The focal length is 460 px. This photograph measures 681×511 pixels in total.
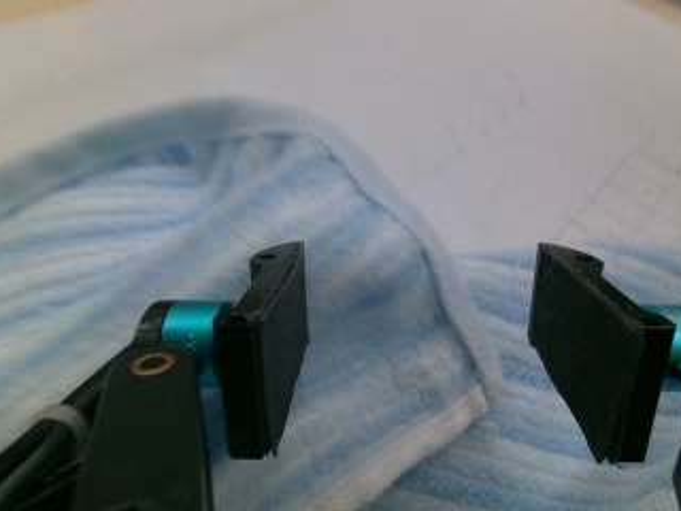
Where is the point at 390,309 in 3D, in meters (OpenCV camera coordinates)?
(0.016, 0.017, 0.142)

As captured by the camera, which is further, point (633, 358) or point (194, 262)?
point (194, 262)

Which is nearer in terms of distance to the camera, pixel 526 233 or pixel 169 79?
pixel 526 233

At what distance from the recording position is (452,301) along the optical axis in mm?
144

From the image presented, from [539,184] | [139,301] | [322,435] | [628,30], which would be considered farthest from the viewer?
[628,30]

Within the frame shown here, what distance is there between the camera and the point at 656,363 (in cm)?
6.6

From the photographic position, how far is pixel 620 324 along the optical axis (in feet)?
0.230

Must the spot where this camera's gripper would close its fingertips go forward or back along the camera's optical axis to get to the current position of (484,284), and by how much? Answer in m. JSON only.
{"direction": "forward", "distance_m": 0.052}

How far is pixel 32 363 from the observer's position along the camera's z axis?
0.397 ft

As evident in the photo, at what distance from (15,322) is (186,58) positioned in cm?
15.9

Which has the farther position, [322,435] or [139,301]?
[139,301]

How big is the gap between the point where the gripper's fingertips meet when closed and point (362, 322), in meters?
0.031

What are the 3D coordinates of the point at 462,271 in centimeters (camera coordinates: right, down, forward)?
(4.5, 0.6, 16.6)

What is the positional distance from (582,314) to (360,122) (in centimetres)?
16.2

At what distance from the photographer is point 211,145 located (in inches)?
7.81

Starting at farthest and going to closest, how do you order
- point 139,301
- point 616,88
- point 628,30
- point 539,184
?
point 628,30, point 616,88, point 539,184, point 139,301

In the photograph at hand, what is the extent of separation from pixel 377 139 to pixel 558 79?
0.136 meters

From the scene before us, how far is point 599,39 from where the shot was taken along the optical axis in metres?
0.308

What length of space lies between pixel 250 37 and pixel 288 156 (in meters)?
0.102

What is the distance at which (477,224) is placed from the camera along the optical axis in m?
0.188

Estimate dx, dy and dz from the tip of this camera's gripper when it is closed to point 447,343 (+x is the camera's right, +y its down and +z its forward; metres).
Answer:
(0.014, 0.019, 0.022)

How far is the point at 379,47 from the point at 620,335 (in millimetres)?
237

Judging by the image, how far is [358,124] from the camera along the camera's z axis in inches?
8.64

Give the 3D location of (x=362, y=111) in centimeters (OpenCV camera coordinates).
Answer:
(1.1, -7.0, 22.6)

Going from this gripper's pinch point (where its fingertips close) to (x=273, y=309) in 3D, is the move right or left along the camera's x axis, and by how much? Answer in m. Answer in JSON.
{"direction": "left", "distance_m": 0.029}

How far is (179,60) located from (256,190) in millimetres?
99

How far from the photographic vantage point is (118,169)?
0.186 meters
